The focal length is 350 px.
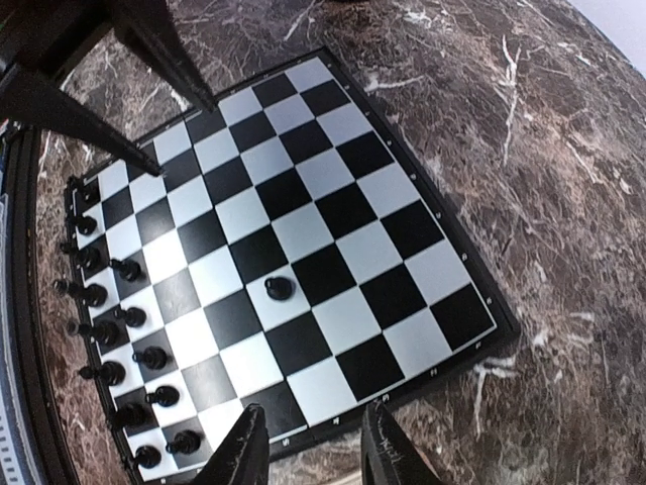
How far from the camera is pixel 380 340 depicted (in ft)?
0.641

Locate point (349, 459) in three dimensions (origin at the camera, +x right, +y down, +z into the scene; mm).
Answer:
(23, 136, 189)

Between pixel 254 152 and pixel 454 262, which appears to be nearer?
pixel 454 262

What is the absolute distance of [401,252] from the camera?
21.0 centimetres

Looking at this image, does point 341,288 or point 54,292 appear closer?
point 341,288

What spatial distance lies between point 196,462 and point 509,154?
0.318 m

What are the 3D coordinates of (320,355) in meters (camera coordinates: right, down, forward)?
(0.004, 0.066, 0.197)

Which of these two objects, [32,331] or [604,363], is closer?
[604,363]

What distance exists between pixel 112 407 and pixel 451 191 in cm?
29.2

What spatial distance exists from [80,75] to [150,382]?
415mm

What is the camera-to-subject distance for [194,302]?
21.8 centimetres

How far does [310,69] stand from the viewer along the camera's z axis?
10.63 inches

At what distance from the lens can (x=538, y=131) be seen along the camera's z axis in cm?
24.1

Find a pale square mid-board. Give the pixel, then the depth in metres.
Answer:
(294, 306), 0.208 metres

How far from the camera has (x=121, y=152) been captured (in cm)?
12.1

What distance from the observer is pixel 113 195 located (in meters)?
0.258

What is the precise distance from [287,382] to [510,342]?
0.456 feet

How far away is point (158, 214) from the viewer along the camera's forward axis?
243mm
